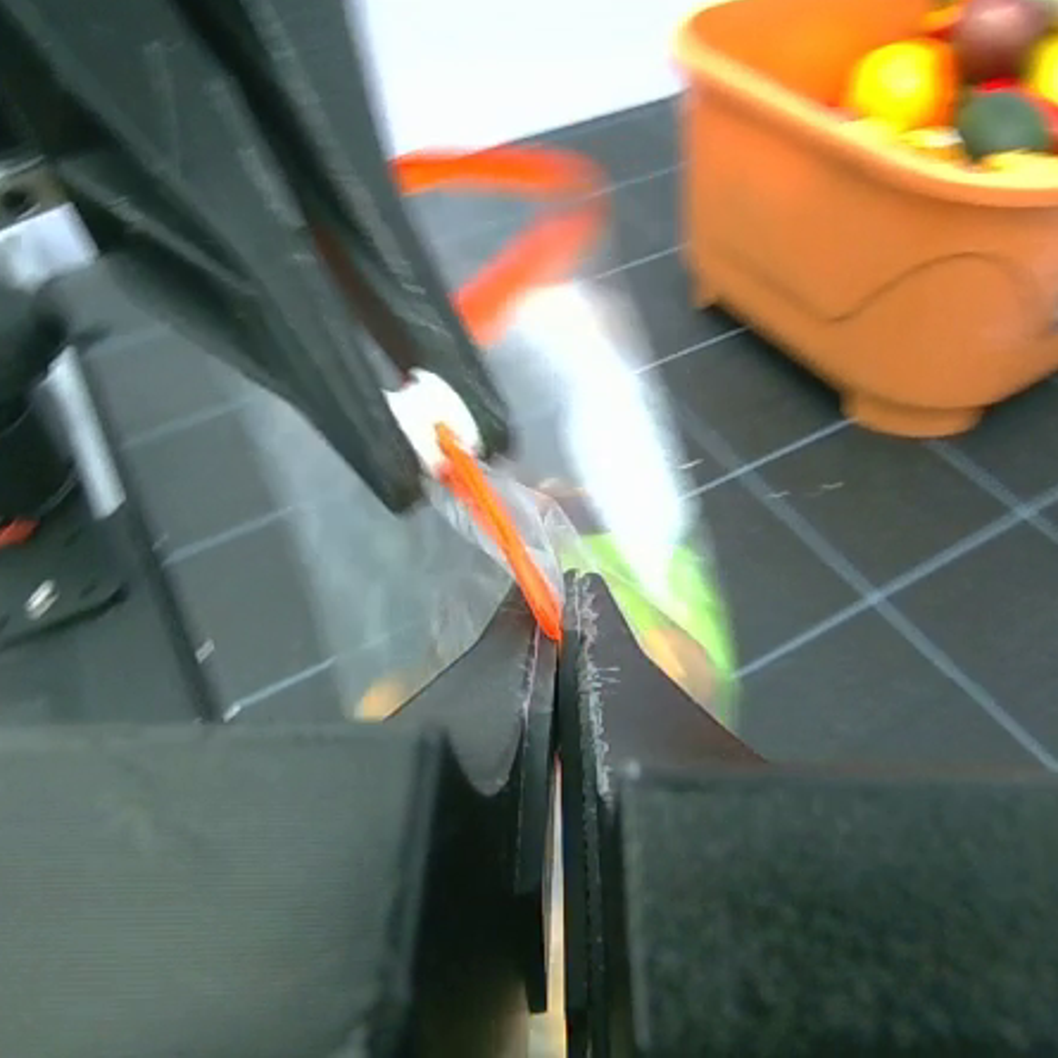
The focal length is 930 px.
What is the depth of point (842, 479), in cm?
50.8
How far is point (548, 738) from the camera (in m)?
0.09
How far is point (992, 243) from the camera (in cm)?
42.3
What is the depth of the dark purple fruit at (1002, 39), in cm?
56.8
